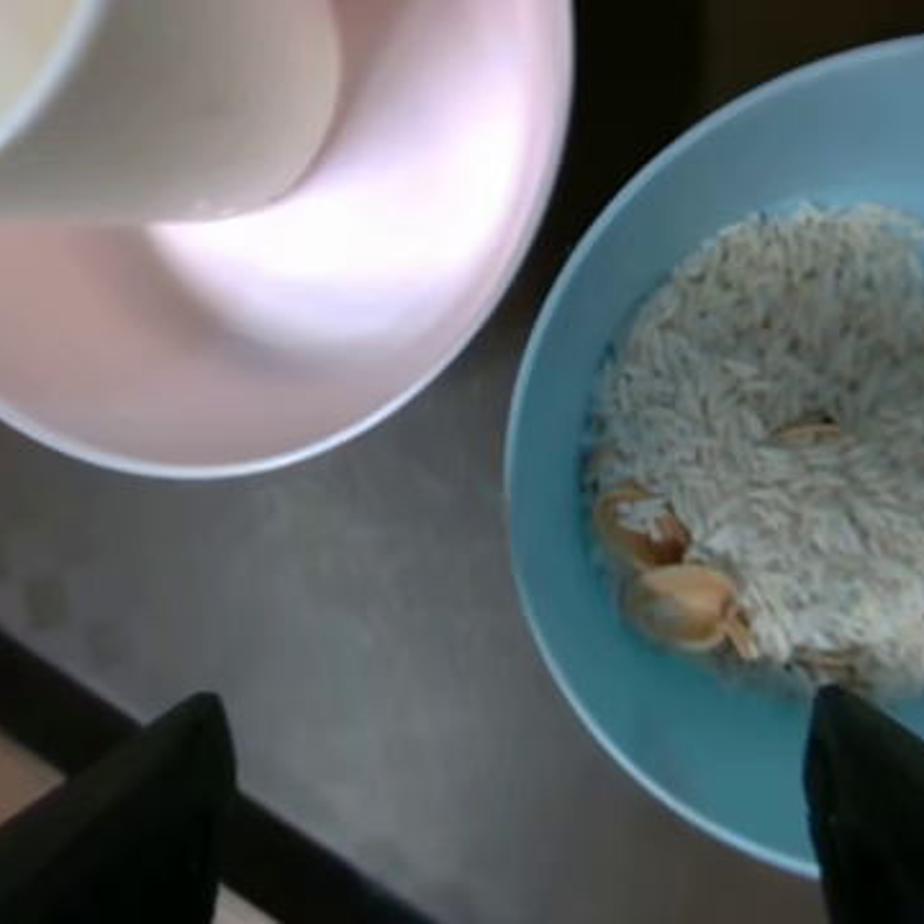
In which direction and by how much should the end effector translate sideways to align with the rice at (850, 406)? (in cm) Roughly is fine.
Probably 7 cm right.
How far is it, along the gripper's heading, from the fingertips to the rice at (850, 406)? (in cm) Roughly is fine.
The rice at (850, 406) is 8 cm ahead.
